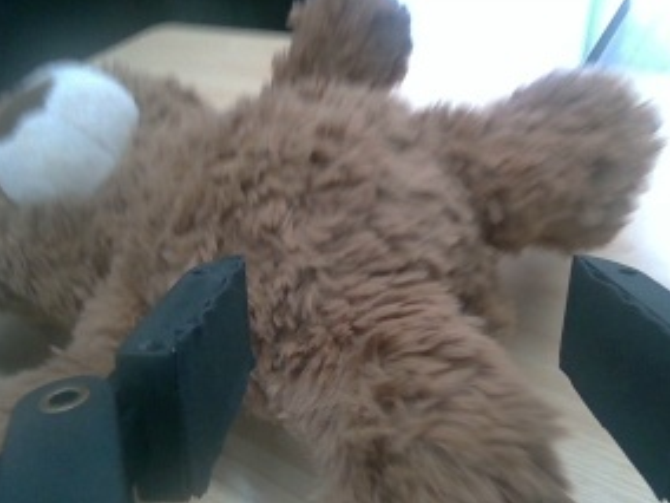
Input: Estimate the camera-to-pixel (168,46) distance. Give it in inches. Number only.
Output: 23.9
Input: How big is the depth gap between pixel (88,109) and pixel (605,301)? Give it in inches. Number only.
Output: 5.5
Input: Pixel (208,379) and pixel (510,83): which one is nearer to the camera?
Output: pixel (208,379)
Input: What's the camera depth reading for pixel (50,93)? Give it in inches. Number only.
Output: 8.7
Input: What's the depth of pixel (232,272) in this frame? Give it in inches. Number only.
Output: 3.8
